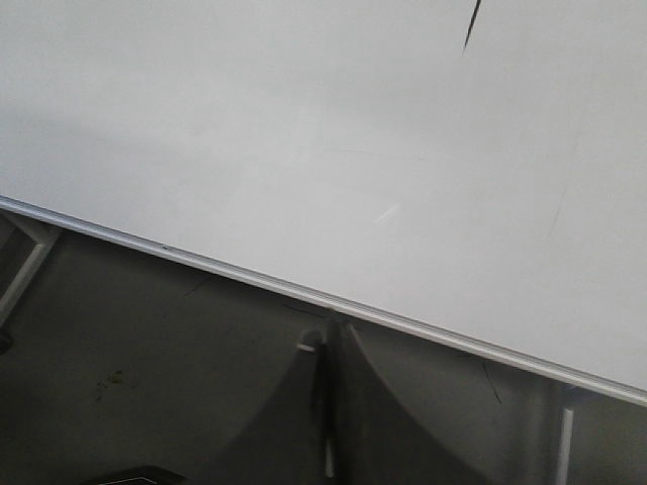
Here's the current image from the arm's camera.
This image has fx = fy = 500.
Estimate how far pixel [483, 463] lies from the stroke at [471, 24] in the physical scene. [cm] About 94.3 centimetres apart.
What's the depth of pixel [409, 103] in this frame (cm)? 38.1 centimetres or so.
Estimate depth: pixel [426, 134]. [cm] It's 38.9 centimetres away.
